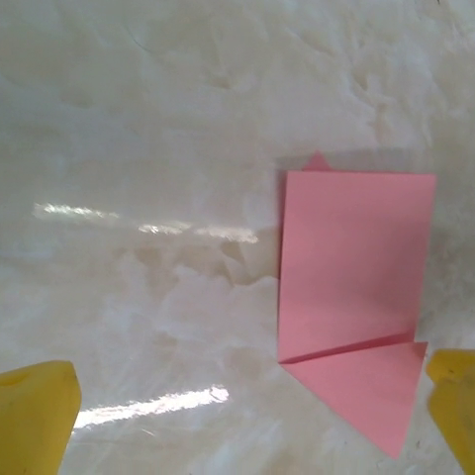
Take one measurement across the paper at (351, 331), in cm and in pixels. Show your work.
True span ≈ 14.6 cm
Opposite edges: (347, 420), (360, 172)
Apparent span = √((360 − 347)² + (420 − 172)²) = 248 px
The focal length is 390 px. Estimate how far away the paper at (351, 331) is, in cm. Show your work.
Distance = focal length × true span ÷ apparent span = 390 × 14.6 ÷ 248 = 23.0 cm
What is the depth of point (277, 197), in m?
0.182
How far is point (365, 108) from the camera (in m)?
0.209
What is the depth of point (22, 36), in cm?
11.8
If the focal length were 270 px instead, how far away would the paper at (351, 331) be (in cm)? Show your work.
Distance = focal length × true span ÷ apparent span = 270 × 14.6 ÷ 248 = 15.9 cm
